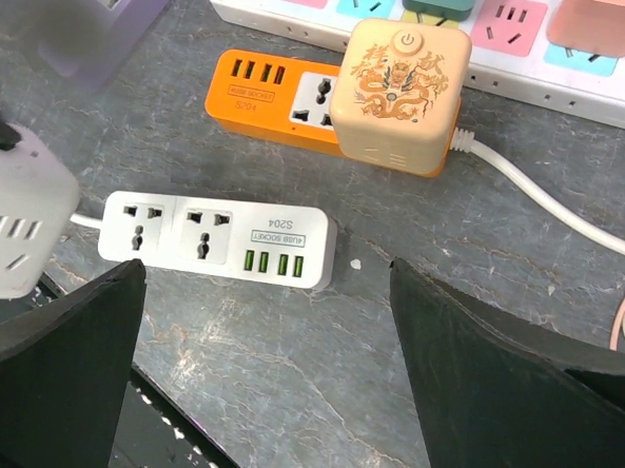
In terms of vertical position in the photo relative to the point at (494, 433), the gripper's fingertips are further up.
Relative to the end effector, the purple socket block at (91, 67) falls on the left.
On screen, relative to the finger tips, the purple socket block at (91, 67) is higher.
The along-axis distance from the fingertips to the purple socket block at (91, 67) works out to 0.255 m.
